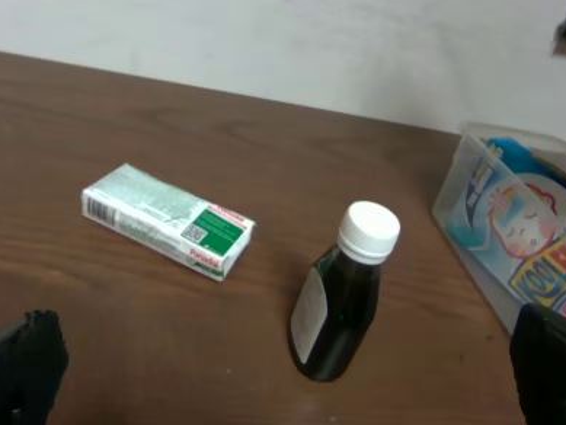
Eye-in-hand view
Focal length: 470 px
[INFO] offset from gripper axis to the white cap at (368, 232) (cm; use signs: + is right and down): 4.8, 6.6
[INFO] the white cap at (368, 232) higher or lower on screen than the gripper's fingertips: higher
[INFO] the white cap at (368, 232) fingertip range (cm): 15.5
